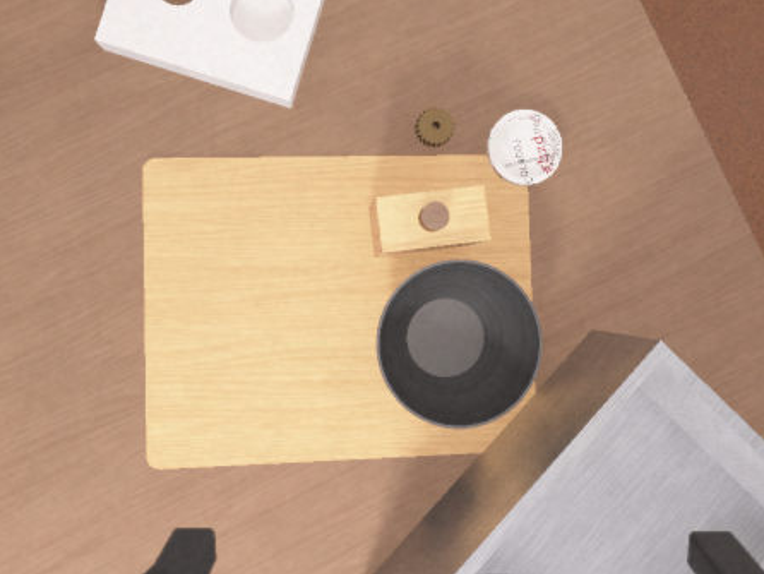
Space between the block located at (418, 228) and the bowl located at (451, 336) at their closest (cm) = 0.9
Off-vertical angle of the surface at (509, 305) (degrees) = 24
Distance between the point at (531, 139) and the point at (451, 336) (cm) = 15.2
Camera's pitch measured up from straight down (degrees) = 5
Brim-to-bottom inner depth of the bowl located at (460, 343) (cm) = 4.9
